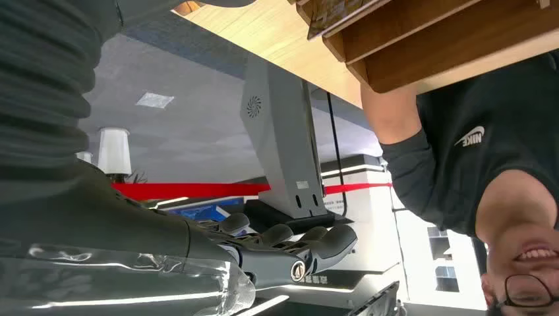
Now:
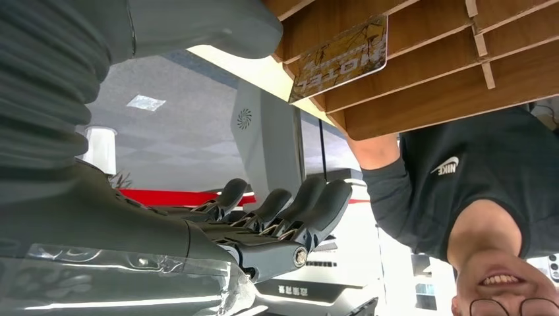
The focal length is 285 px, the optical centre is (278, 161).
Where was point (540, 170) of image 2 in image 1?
out of view
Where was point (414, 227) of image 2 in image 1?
[440, 202]
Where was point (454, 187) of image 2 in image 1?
[481, 159]
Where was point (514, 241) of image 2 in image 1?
[549, 212]
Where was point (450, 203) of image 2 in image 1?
[476, 176]
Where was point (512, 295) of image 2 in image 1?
[551, 269]
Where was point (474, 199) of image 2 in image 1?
[503, 169]
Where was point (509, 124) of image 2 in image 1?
[538, 87]
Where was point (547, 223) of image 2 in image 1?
out of view
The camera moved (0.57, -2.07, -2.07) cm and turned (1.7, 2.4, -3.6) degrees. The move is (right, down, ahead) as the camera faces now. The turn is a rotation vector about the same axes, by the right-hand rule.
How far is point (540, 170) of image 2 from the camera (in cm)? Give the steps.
Same point in image 1: out of view, so can't triangulate
Depth ≈ 63.2 cm
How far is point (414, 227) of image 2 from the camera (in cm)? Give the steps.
Same point in image 1: (440, 202)
Lens distortion: small
With the camera's turn undone = (440, 202) rotated by (-1.7, -2.4, 3.6) degrees = (422, 219)
Disparity in x = 422 - 414 = 8 px, too small to triangulate
Depth ≈ 64.4 cm
